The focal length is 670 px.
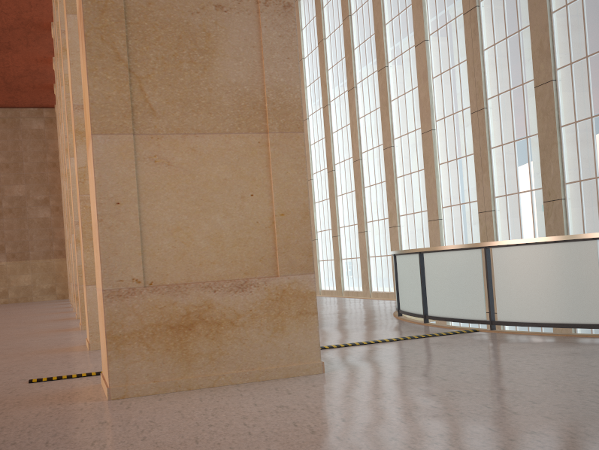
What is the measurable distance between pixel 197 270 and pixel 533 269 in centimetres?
663

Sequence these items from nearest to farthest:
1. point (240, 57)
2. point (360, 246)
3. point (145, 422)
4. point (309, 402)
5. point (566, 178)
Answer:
point (145, 422), point (309, 402), point (240, 57), point (566, 178), point (360, 246)

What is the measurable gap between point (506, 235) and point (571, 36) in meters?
6.51

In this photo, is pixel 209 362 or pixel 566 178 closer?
pixel 209 362

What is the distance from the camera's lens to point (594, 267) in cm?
1161

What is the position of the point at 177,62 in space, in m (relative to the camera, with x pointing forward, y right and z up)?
(9.30, -1.69, 2.24)

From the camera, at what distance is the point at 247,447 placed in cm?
586

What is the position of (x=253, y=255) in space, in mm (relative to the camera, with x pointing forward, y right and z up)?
(9436, -654, -434)

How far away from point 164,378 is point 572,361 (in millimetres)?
5580

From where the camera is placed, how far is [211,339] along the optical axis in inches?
358

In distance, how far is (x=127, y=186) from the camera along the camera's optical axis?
8.88 meters

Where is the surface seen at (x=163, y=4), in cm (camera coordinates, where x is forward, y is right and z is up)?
(929, -188, 303)

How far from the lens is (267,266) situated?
949 cm

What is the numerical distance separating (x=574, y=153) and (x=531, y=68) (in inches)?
129

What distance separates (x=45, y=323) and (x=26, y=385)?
16.8 meters

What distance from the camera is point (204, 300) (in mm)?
9112

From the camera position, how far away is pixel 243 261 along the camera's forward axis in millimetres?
9382

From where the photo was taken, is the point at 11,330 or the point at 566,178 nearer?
the point at 566,178

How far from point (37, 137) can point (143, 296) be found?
2190 inches

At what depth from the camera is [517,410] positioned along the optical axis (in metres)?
6.63

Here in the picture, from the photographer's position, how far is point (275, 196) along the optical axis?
9.59 metres

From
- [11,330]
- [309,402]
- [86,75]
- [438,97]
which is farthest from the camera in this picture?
[438,97]

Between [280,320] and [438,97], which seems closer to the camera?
[280,320]
